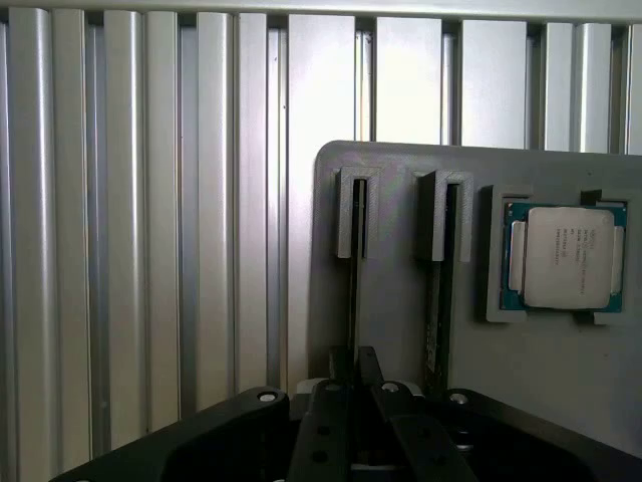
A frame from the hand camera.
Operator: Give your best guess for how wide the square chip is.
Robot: 50 millimetres
